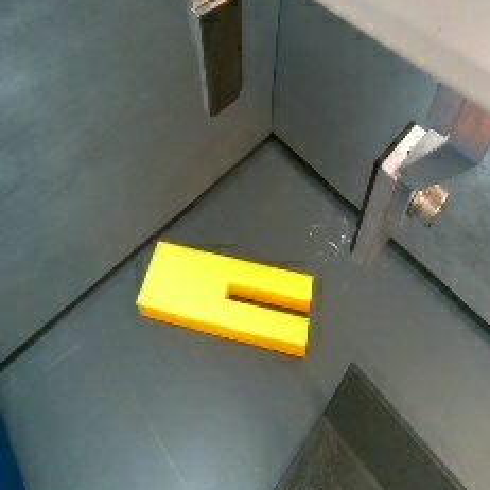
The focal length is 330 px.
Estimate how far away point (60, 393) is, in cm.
27.2
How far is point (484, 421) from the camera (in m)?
0.266
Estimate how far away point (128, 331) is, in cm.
29.8
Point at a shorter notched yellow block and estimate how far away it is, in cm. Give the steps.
Location: (196, 289)
Edge pixels: (147, 276), (291, 312)
Span in the image = sqrt((291 - 147)**2 + (312 - 276)**2) = 148 px
True span ~ 13.4 cm
Depth = focal length * true span / span in the image = 330 * 13.4 / 148 = 29.9 cm
